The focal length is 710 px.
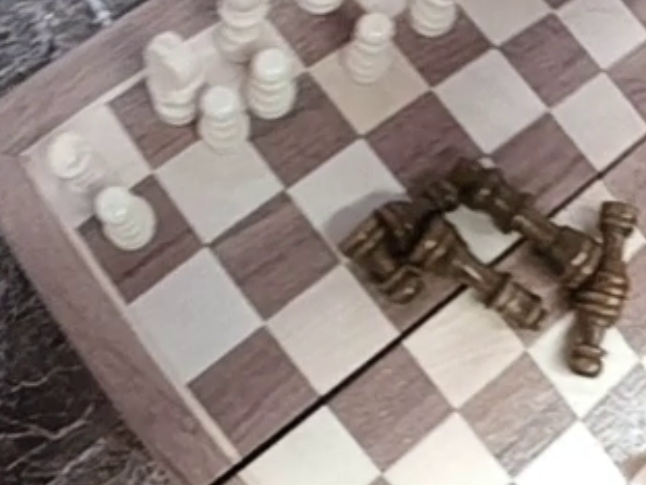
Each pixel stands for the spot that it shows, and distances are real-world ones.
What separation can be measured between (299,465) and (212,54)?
0.14m

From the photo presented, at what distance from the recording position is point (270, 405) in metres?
0.21

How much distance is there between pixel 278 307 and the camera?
217mm

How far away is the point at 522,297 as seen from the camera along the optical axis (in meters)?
0.21

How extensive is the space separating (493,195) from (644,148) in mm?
72

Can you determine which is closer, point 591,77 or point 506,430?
point 506,430

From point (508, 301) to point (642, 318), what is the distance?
5.6cm

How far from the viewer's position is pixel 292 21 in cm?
23.8

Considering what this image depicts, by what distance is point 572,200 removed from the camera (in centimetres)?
23.4

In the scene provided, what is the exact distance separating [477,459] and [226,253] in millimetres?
101

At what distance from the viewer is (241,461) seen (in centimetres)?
20.7

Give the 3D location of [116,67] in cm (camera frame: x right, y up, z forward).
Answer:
(-7.0, 5.9, 23.0)

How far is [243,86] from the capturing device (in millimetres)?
231

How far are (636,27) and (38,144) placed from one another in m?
0.22

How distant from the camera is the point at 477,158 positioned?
0.23 meters

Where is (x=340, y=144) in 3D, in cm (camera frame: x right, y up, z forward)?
(0.6, 3.2, 23.0)

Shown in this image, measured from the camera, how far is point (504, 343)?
221 mm

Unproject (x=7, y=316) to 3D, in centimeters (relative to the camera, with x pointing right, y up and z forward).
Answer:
(-11.2, -2.5, 23.4)

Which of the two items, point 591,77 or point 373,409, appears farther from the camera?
point 591,77

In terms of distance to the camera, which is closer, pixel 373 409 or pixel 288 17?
pixel 373 409

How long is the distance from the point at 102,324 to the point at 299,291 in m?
0.06
